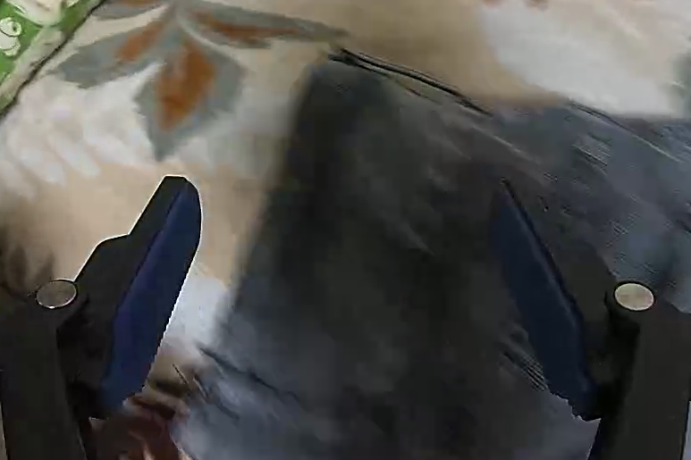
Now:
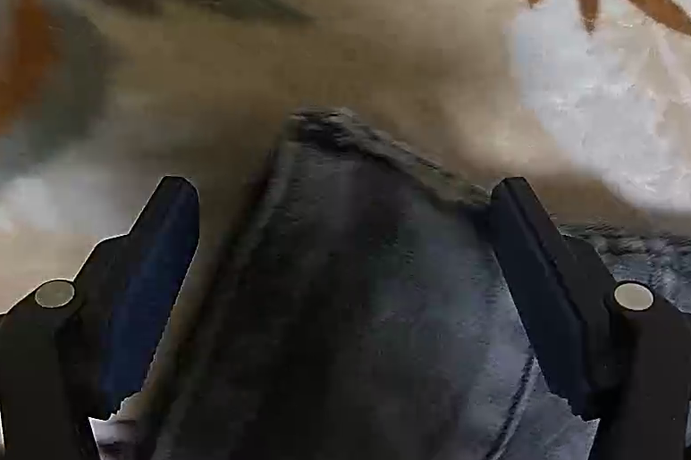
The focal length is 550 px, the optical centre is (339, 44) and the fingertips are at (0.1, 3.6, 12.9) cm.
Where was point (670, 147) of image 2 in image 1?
[628, 72]
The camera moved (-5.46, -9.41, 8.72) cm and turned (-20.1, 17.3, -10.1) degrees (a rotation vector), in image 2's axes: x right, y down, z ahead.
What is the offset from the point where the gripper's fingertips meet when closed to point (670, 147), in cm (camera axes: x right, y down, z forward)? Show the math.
In image 1: (628, 72)
Lens distortion: large, but it mostly cancels out here
With the camera's turn undone = (628, 72) rotated by (20.1, -17.3, 10.1) degrees = (453, -85)
Parallax in y = -85 - 147 = -232 px
Pixels from centre = -85 - 44 = -129 px
Depth = (focal length * move down - pixels from centre * move ahead) / parallax = (550 * (-9.41) - (-129) * 8.72) / (-232) = (-5175.5 - (-1124.88)) / (-232) = -4050.62 / (-232) = 17.5 cm
Right of the camera: about 12.4 cm
Down from the camera: about 3.9 cm
Offset = (right, down, depth) - fingertips = (12.4, 3.9, 17.5) - (0.1, 3.6, 12.9) = (12.3, 0.3, 4.6) cm
Between the fingers? no
